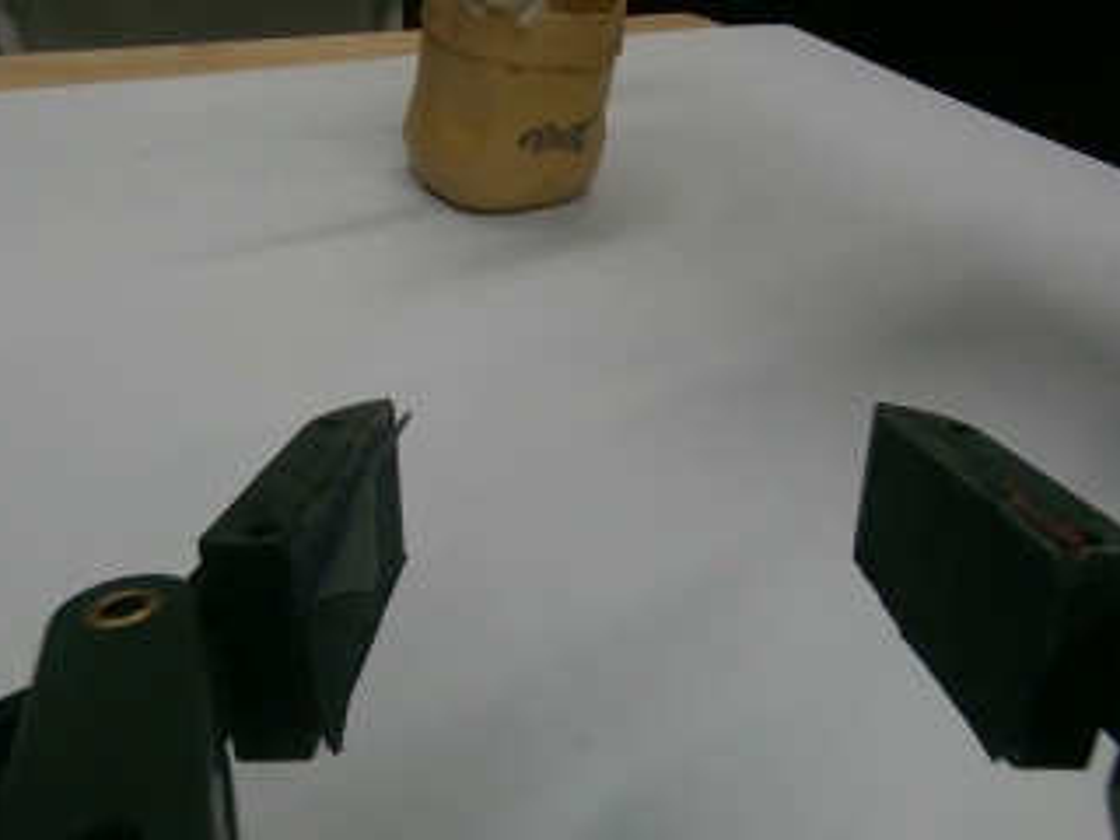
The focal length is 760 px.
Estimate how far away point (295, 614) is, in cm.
7.1
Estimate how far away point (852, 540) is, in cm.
21.5
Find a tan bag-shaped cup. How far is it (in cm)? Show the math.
Location: (509, 127)
Endpoints: (411, 105), (603, 105)
Apparent size = 603 - 411 = 192 px
Real size ≈ 7.7 cm
Depth = focal length * real size / apparent size = 760 * 7.7 / 192 = 30.5 cm
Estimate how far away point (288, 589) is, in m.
0.07
